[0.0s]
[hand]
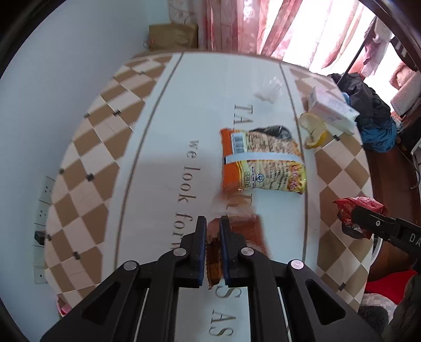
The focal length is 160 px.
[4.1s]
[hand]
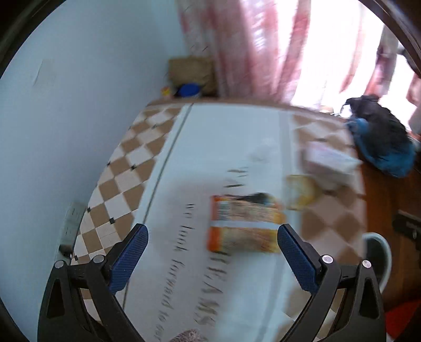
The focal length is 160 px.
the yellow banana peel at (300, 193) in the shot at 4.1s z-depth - 0.237 metres
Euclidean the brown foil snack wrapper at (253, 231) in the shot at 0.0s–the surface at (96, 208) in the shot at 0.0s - 0.198 metres
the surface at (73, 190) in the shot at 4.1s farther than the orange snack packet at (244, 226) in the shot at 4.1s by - 0.201 metres
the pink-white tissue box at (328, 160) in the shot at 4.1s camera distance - 0.218 metres
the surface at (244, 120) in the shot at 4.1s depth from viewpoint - 0.332 metres
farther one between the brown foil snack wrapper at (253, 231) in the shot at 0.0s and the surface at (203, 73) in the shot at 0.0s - the surface at (203, 73) in the shot at 0.0s
